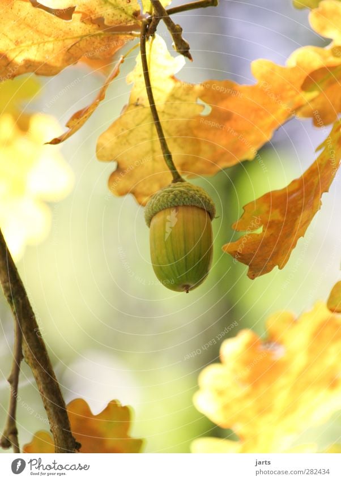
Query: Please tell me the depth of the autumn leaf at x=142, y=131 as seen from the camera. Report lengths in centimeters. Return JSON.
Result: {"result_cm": 23.7}
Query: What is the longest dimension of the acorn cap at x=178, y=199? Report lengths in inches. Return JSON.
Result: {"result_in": 0.7}
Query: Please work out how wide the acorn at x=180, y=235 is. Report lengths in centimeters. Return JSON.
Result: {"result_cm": 1.6}
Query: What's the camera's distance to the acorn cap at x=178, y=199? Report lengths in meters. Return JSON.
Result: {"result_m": 0.213}
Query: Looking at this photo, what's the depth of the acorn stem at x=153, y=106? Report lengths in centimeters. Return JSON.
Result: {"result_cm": 22.4}
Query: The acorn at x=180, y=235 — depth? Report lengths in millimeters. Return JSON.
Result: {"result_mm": 209}
